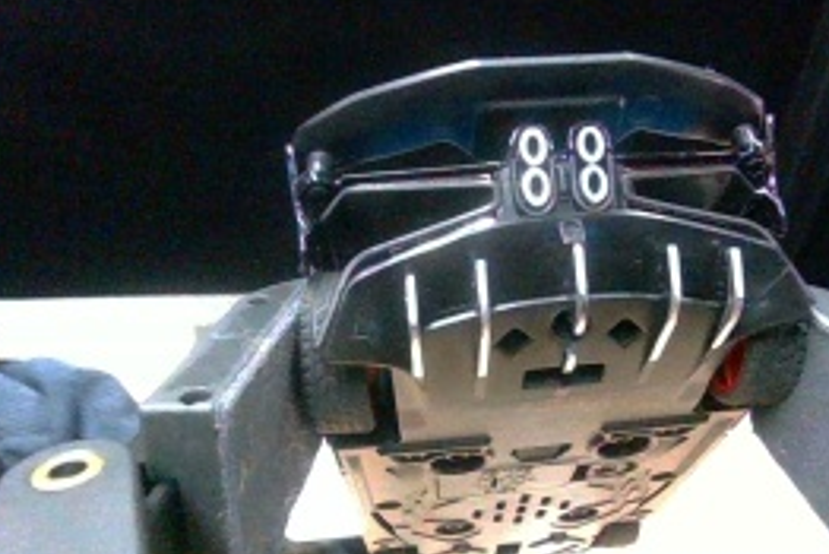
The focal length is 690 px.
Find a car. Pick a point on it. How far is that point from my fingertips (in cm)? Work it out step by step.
Where the fingertips would meet: pixel (527, 337), depth: about 11.2 cm
Car: pixel (555, 305), depth: about 7.4 cm
Forward = object depth - fingertip depth = 7.4 - 11.2 = -3.8 cm
Right of the fingertips: about 0.0 cm
Down from the fingertips: about -0.6 cm
Straight-line distance = sqrt(forward^2 + right^2 + down^2) = sqrt((-3.8)^2 + 0.0^2 + (-0.6)^2) = 3.8 cm
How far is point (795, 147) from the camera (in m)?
1.443
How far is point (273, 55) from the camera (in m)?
1.168
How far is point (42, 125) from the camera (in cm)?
115.4
